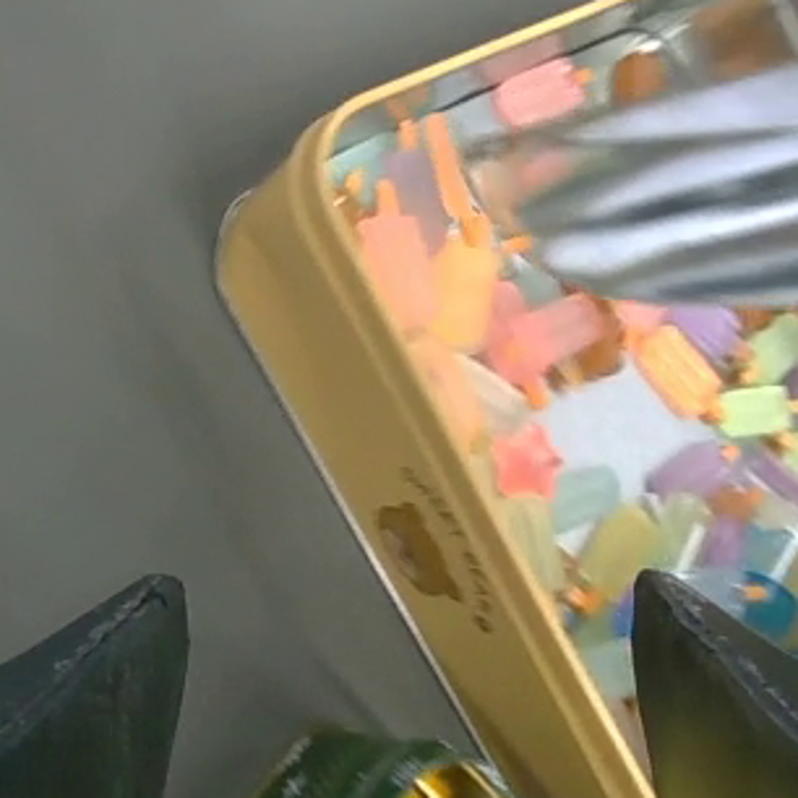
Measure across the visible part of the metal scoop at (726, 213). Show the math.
Real size: about 4.9 cm
Edge pixels: (696, 90), (748, 303)
Apparent size = sqrt((748 - 696)^2 + (303 - 90)^2) = 219 px
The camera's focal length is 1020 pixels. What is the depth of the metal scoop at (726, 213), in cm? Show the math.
Distance = focal length * real size / apparent size = 1020 * 4.9 / 219 = 22.8 cm
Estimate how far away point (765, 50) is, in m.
0.301
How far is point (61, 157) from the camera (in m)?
0.223
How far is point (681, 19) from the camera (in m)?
0.310
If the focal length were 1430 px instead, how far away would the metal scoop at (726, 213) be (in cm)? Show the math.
Distance = focal length * real size / apparent size = 1430 * 4.9 / 219 = 32.0 cm
